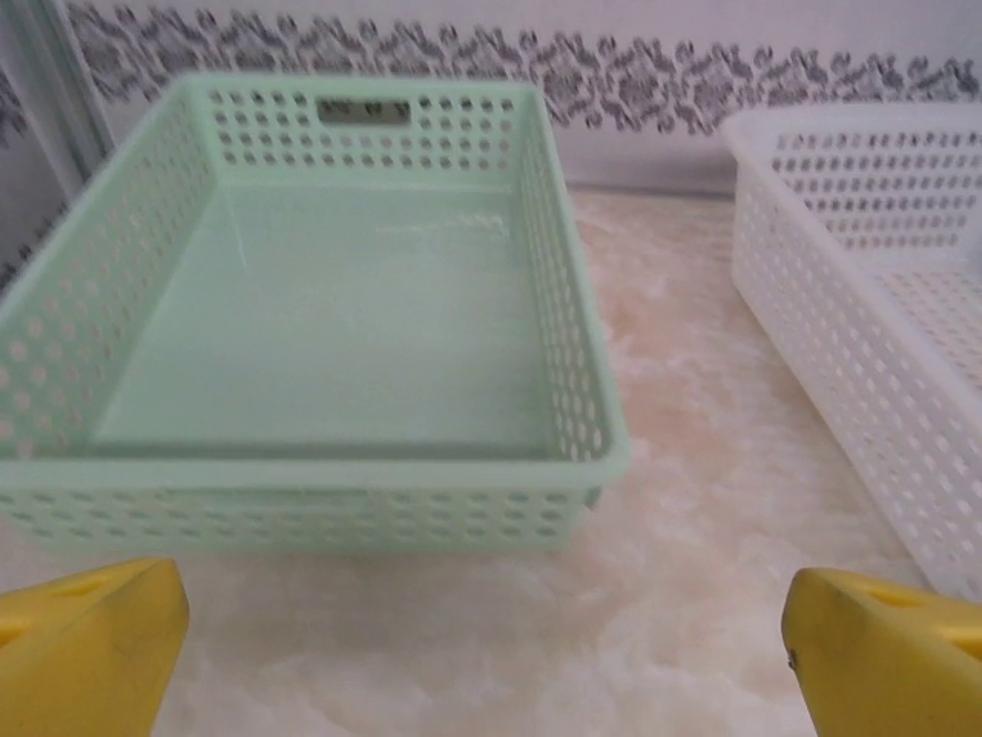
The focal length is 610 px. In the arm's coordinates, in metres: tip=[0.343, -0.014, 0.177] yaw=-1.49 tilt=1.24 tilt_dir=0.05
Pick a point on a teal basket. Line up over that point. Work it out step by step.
Teal basket: at (304, 326)
Going straight down, the gripper lands: below the image
Offset right in the image ≈ -0.096 m
Offset up in the image ≈ 0.236 m
Image right, in the arm's axes = (cos(yaw), sin(yaw)) = (cos(-1.49), sin(-1.49)) = (0.081, -0.997)
Image up, in the arm's axes = (-sin(yaw), cos(yaw)) = (0.997, 0.081)
Move = offset right × image right + offset up × image up = -0.096 × (0.081, -0.997) + 0.236 × (0.997, 0.081) = (0.228, 0.115) m
Goal = tip + move = (0.343, -0.014) + (0.228, 0.115) = (0.571, 0.101) m
Length of the move = √(0.228² + 0.115²) = 0.255 m
Lined up already (within 0.02 m)? 0.255 ≥ 0.02, so no
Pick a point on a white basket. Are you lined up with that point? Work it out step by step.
White basket: at (881, 307)
Going straight down, the gripper lands: below the image
Offset right in the image ≈ 0.179 m
Offset up in the image ≈ 0.164 m
Image right, in the arm's axes = (cos(yaw), sin(yaw)) = (cos(-1.49), sin(-1.49)) = (0.081, -0.997)
Image up, in the arm's axes = (-sin(yaw), cos(yaw)) = (0.997, 0.081)
Move = offset right × image right + offset up × image up = 0.179 × (0.081, -0.997) + 0.164 × (0.997, 0.081) = (0.178, -0.165) m
Goal = tip + move = (0.343, -0.014) + (0.178, -0.165) = (0.521, -0.179) m
Length of the move = √(0.178² + (-0.165)²) = 0.243 m
Lined up (within 0.02 m)? 0.243 ≥ 0.02, so no
